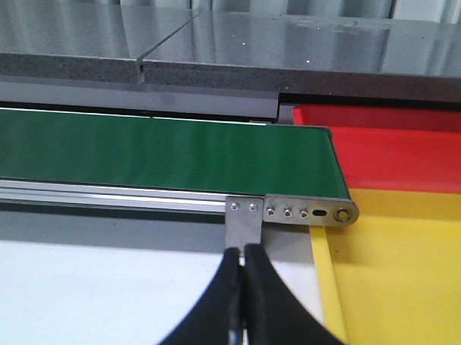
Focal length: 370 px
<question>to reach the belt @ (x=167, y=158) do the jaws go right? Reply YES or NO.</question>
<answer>NO</answer>
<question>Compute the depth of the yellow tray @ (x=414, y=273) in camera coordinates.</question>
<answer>Roughly 13.4 inches</answer>
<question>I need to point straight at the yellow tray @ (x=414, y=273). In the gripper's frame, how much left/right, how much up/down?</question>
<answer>Right 6.0 inches / down 5.2 inches</answer>
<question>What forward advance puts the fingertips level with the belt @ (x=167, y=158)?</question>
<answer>Roughly 10.0 inches</answer>
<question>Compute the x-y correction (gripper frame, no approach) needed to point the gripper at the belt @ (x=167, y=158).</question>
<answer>Left 3.1 inches / down 1.8 inches</answer>
